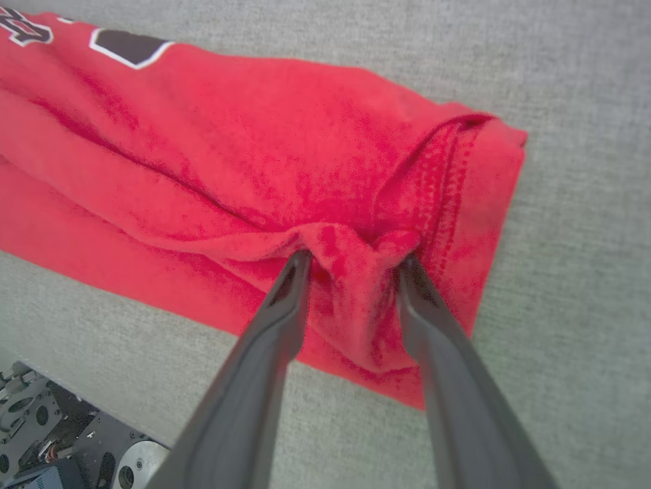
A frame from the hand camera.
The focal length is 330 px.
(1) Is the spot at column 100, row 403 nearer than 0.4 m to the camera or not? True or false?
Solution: True
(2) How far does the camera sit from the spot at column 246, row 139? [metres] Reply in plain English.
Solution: The depth is 0.126 m.
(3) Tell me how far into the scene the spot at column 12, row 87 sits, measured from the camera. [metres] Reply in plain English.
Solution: It's roughly 0.176 m from the lens.
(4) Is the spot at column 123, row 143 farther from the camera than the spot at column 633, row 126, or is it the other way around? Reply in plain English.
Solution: the spot at column 123, row 143
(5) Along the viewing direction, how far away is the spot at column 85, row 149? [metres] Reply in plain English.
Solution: 0.152 m or so.
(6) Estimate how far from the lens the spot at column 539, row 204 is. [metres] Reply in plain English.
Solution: That's 0.101 m.
